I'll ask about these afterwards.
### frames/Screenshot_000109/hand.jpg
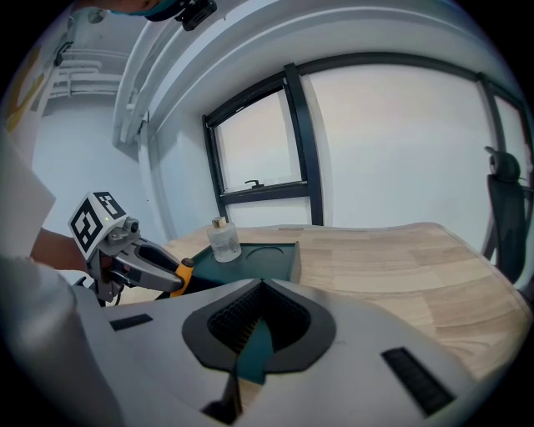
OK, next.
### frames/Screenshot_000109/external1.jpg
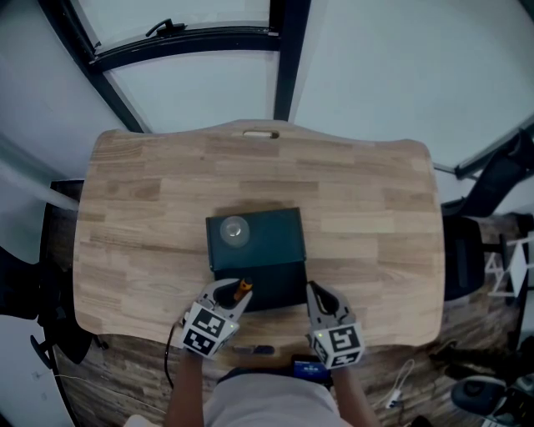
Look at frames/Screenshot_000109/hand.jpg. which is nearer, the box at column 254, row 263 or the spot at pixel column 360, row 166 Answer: box at column 254, row 263
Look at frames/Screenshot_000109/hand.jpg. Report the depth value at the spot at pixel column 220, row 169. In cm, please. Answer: 108.7
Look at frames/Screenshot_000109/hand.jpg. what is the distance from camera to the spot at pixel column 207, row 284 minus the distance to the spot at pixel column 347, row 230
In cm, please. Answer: -22.9
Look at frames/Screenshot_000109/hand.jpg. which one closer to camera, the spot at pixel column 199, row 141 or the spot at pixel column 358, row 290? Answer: spot at pixel column 358, row 290
